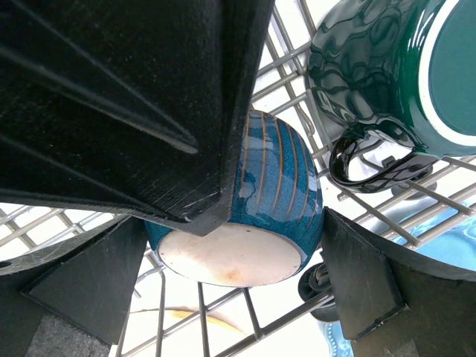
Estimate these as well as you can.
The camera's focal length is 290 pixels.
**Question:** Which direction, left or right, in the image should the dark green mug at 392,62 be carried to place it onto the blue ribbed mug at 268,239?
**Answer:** left

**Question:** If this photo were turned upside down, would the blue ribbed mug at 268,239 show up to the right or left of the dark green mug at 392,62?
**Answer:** right

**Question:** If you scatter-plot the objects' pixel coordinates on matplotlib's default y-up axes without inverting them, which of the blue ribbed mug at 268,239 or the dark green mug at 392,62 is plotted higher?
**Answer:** the blue ribbed mug

